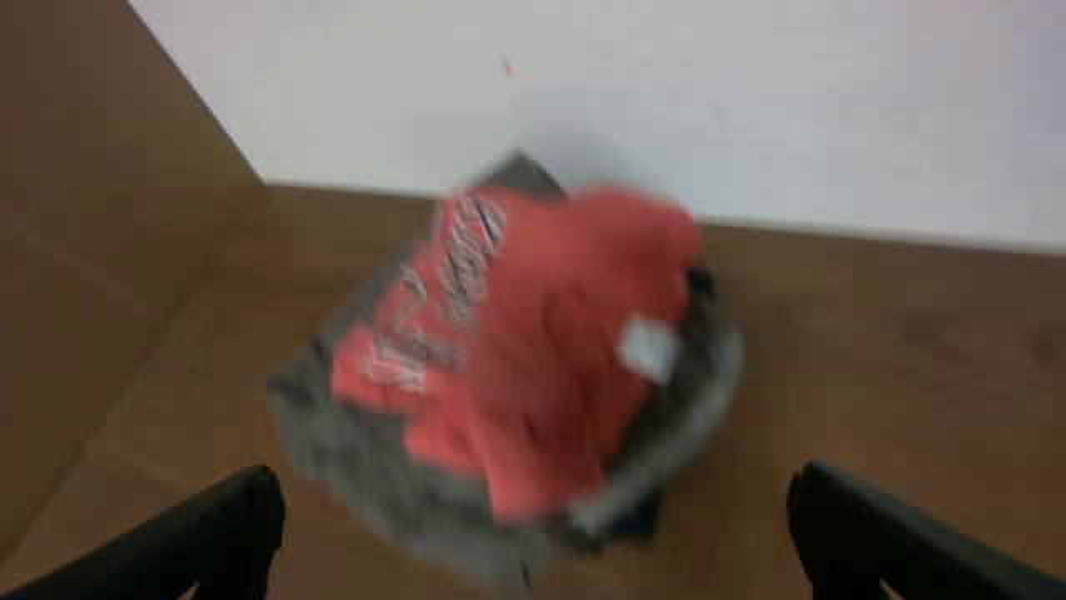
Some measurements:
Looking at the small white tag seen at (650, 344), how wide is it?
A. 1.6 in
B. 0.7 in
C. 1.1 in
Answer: A.
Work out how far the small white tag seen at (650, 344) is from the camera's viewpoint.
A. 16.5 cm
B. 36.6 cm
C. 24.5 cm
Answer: B.
